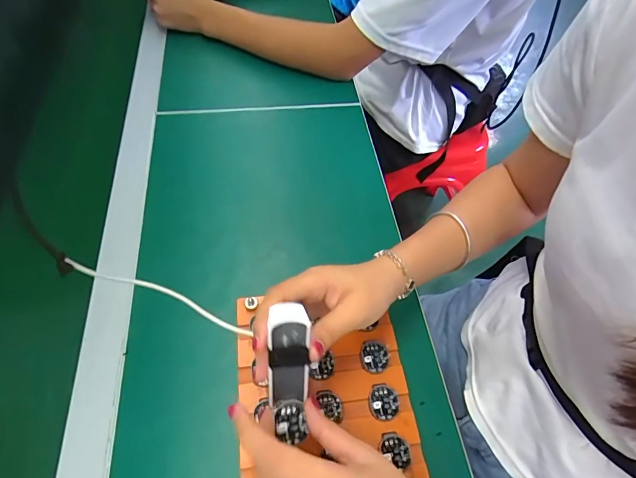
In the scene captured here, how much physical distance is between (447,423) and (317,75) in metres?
0.51

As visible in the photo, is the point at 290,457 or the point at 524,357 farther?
the point at 524,357

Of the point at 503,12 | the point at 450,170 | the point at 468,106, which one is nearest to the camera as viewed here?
the point at 503,12

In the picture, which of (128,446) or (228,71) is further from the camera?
(228,71)

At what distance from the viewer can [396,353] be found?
37.4 centimetres

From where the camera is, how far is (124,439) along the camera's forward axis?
33.4 centimetres

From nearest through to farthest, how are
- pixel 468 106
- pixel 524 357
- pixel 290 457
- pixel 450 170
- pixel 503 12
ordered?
pixel 290 457, pixel 524 357, pixel 503 12, pixel 468 106, pixel 450 170

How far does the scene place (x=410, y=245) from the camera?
353 mm

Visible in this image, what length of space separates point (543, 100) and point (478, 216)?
0.392 ft

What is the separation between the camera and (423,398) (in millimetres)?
367

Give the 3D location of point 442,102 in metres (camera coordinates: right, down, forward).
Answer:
(0.234, -0.256, 0.740)

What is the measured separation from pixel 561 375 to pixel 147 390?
0.35 metres

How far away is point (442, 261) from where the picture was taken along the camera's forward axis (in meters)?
0.37

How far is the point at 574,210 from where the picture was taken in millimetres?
254

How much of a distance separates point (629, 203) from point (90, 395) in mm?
440

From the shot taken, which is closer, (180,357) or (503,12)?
(180,357)

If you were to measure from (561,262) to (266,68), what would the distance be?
523mm

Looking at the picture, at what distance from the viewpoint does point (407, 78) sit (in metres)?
0.72

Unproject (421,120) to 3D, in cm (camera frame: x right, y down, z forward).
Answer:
(19.5, -22.4, 74.5)

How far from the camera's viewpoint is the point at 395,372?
361 millimetres

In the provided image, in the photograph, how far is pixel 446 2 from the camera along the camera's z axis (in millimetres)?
520

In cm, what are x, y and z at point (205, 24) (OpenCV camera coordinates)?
(-17.9, -34.1, 63.0)

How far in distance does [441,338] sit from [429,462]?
0.18 m
